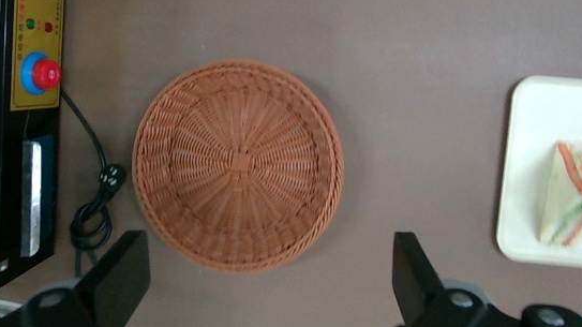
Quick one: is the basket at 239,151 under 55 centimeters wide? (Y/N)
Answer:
Y
